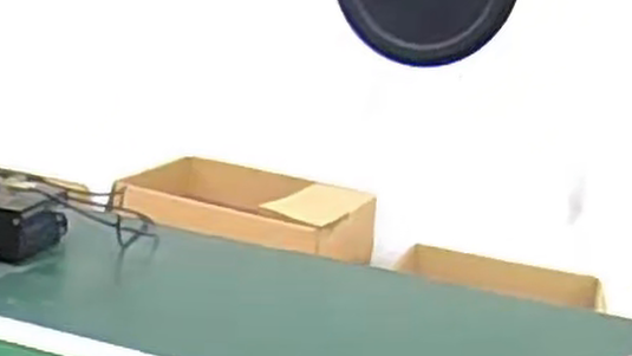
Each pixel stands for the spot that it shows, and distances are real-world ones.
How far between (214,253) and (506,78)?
1.696m

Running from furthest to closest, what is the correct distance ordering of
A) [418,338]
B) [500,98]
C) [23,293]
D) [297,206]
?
[500,98] > [297,206] > [418,338] > [23,293]

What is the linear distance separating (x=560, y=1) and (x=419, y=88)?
1.767ft

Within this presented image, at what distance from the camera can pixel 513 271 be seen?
2.183m

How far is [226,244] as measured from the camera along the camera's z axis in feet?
4.258

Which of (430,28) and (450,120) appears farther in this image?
(450,120)

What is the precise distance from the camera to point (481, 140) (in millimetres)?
2833

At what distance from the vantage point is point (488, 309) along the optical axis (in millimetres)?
1129

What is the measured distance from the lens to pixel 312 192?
7.830 feet

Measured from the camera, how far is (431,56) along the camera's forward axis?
0.954 ft

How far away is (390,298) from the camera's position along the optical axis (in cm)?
118.8

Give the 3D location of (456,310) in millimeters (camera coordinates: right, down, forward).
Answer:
(185, 174, 1148)

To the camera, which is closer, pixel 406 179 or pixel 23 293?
pixel 23 293

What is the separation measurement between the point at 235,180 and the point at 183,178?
0.176 metres

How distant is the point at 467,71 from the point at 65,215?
72.16 inches

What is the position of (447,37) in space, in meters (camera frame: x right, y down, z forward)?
(0.043, -0.046, 0.287)

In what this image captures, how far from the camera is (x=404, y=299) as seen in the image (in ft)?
3.878

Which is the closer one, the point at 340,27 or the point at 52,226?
the point at 52,226

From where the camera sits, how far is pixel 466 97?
284.2 centimetres

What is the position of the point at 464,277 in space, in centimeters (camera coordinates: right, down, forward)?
(39.1, 26.0, 228.6)

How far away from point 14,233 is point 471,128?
6.345ft

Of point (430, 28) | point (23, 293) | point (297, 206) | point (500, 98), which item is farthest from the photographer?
point (500, 98)

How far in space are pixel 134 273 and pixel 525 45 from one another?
178.7cm
